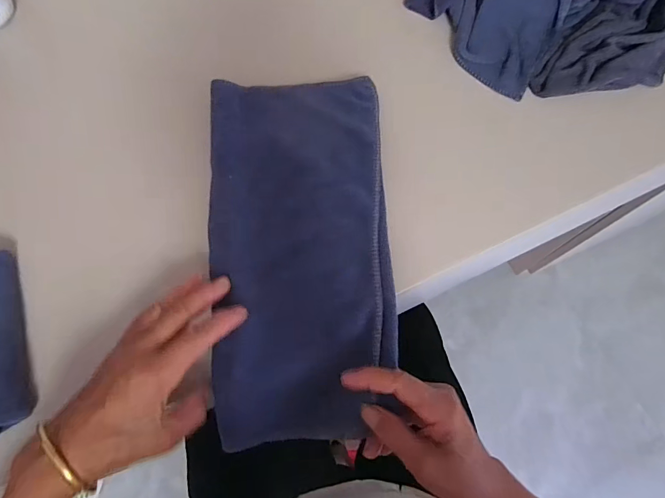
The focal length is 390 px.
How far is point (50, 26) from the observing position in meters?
0.527

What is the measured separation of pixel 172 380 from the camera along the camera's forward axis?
11.03 inches

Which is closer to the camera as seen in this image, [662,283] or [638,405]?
[638,405]

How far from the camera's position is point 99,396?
0.871 feet

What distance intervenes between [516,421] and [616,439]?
0.253 meters

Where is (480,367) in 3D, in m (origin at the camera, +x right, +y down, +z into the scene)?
(0.387, 0.311, 1.018)

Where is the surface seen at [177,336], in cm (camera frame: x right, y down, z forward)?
(-11.7, 6.6, 29.4)

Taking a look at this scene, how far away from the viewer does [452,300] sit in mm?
1052

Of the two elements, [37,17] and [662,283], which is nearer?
[37,17]

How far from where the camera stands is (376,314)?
33.2 centimetres

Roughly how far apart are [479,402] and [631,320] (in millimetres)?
501

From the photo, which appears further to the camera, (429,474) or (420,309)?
(420,309)

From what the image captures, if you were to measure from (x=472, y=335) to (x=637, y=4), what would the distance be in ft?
2.621

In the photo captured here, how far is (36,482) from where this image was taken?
0.247 metres

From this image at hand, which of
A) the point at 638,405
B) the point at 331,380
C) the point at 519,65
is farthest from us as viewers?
the point at 638,405

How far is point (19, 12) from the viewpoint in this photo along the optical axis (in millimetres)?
507

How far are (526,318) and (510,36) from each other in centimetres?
82.6

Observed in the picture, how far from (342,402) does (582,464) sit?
3.133 feet

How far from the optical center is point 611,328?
105.1 centimetres

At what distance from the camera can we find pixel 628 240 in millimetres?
1135

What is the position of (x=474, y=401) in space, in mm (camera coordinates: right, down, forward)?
(364, 391, 993)

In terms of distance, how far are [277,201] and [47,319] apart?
0.801ft

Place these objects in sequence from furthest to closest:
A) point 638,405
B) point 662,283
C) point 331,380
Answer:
1. point 662,283
2. point 638,405
3. point 331,380
